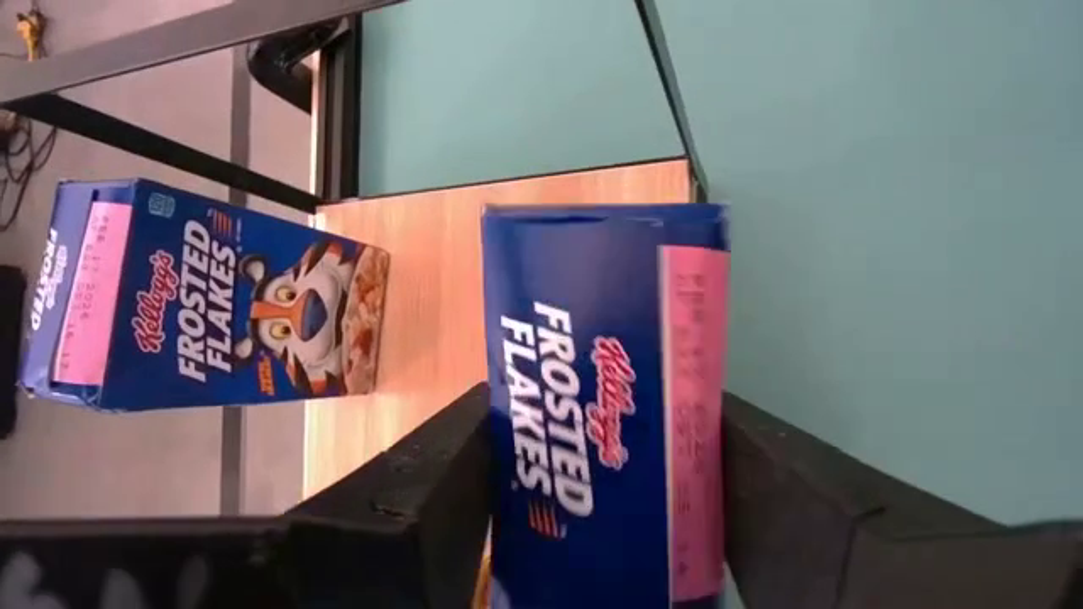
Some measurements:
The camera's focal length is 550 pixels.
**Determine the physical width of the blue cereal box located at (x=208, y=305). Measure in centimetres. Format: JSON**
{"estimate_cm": 7.0}

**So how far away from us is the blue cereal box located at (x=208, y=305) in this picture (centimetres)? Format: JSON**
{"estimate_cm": 18.8}

